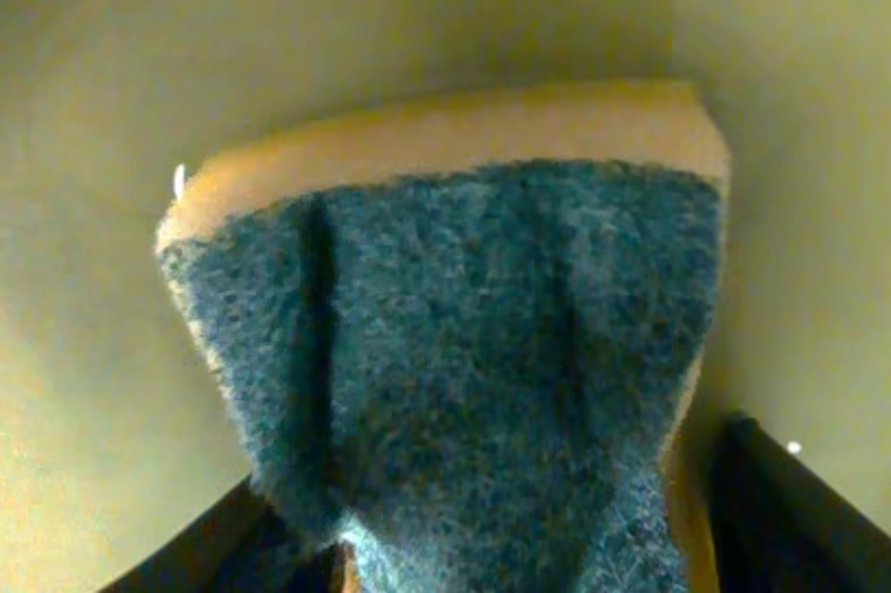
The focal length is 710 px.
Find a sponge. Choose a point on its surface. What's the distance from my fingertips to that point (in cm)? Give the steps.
Where the fingertips would meet: at (526, 452), depth ≈ 9.5 cm
Sponge: at (487, 309), depth ≈ 6.7 cm
Forward = object depth - fingertip depth = 6.7 - 9.5 = -2.8 cm
Right of the fingertips ≈ -0.3 cm
Down from the fingertips ≈ -2.3 cm
Straight-line distance = √(forward² + right² + down²) = √((-2.8)² + (-0.3)² + (-2.3)²) = 3.6 cm
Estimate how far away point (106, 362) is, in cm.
8.9
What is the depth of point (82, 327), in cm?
8.8
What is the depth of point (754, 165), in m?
0.08
